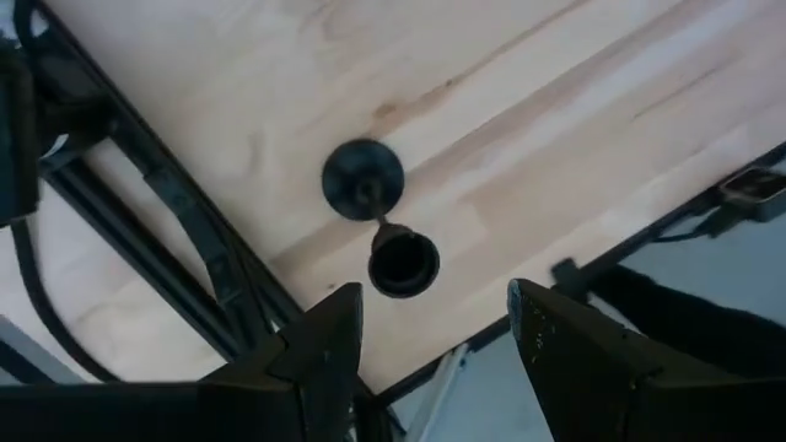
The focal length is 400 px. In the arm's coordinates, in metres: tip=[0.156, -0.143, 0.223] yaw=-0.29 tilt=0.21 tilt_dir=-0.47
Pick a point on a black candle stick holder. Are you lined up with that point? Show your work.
Black candle stick holder: pixel (364, 171)
Going straight down, the gripper lands at: (350, 143)
Error right in the picture ≈ 0.011 m
Error up in the picture ≈ -0.022 m
Picture right, in the arm's axes = (cos(yaw), sin(yaw)) = (cos(-0.29), sin(-0.29)) = (0.958, -0.286)
Picture up, in the arm's axes = (-sin(yaw), cos(yaw)) = (0.286, 0.958)
Move = error right × picture right + error up × picture up = 0.011 × (0.958, -0.286) + (-0.022) × (0.286, 0.958) = (0.004, -0.024) m
New position = tip + move = (0.156, -0.143) + (0.004, -0.024) = (0.160, -0.167) m
Length of the move = √(0.004² + (-0.024)²) = 0.024 m
Lined up (within 0.02 m)? 0.024 ≥ 0.02, so no
